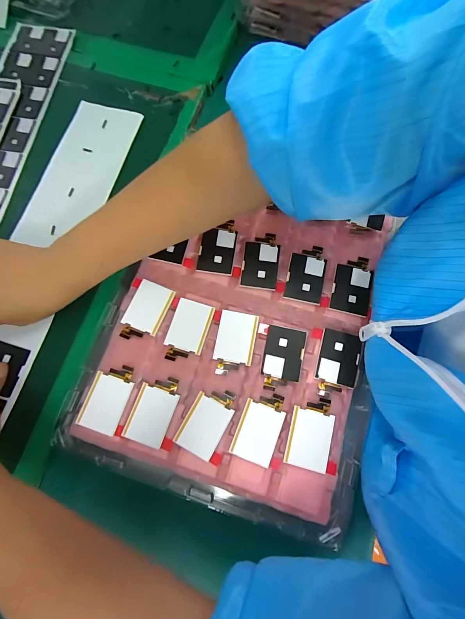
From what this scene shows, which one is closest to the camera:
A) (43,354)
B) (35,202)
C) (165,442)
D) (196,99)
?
(165,442)

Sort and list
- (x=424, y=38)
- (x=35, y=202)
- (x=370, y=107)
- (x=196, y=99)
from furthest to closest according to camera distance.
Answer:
(x=196, y=99) → (x=35, y=202) → (x=370, y=107) → (x=424, y=38)

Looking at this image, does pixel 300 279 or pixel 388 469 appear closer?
pixel 388 469

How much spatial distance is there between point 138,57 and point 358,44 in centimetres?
34.8

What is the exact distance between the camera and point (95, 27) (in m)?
0.391

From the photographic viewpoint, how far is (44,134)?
35.7 cm

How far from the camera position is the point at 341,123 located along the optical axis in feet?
0.590

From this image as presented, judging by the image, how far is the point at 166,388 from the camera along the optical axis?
0.883 ft

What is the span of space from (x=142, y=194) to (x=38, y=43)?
330mm

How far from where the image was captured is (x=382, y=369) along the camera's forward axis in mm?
244

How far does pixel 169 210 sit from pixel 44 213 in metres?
0.175

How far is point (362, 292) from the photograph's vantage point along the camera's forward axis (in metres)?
0.288

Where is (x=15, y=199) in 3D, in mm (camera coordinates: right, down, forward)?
(-237, -120, 334)

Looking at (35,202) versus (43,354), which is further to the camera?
(35,202)

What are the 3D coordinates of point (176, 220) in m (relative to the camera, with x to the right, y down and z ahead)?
(-0.045, -0.072, 0.246)

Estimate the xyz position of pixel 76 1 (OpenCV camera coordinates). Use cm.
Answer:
(-19.8, -39.2, 38.8)

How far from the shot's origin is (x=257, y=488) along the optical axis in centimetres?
24.8

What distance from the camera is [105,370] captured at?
271 millimetres

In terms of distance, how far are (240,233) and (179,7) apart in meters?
0.346

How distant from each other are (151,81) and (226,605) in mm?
494

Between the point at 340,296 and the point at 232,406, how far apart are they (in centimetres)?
14.3

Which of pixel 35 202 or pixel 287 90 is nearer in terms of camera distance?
pixel 287 90

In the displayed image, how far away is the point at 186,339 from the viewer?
0.280m
